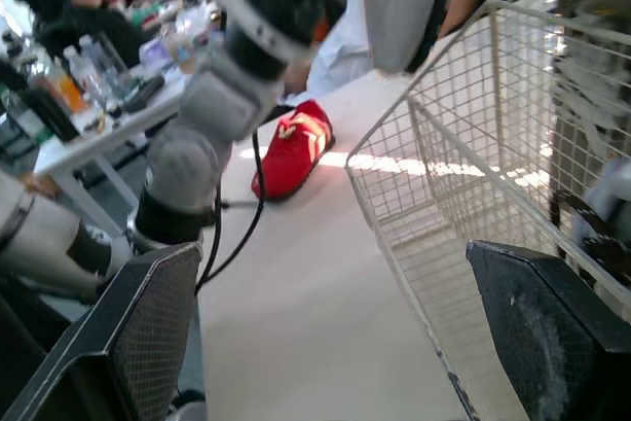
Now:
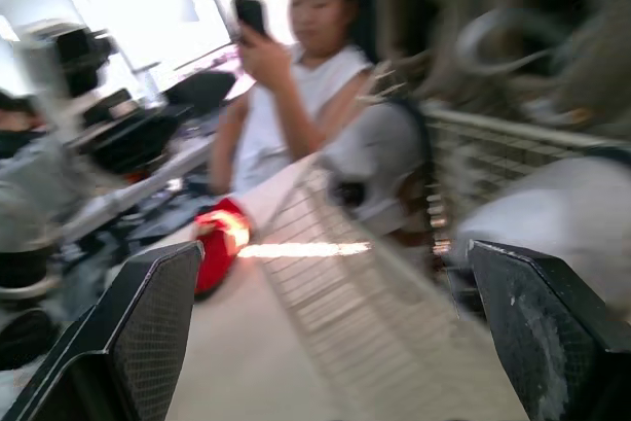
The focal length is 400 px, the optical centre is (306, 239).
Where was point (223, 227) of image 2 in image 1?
[307, 131]
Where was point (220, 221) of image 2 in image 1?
[304, 125]
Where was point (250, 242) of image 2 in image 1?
[328, 149]
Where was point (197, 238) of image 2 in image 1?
[278, 140]
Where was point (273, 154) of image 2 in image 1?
[355, 54]
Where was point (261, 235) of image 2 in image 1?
[341, 142]
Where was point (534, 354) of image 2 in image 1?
on the gripper
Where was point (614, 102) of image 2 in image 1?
out of view
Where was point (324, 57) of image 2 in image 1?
out of view
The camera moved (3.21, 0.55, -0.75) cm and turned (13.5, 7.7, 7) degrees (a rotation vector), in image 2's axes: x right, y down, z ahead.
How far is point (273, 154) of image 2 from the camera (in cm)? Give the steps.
Same point in image 1: (355, 54)
Lens distortion: small
Corrected for the turn = (355, 54) rotated by (-13.5, -7.7, -7) degrees = (284, 158)
Disparity in x = 284 - 273 = 11 px
Pixels from centre = 284 - 306 = -22 px
Depth = (focal length · move right - pixels from centre · move ahead) / disparity = (400 · 3.21 - (-22) · (-0.75)) / 11 = (1284 - 16.5) / 11 = 1267.5 / 11 = 115.2 cm
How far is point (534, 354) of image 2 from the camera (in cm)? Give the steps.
Same point in image 1: it moves with the camera, so can't triangulate
Depth by eye ≈ 7.2 cm
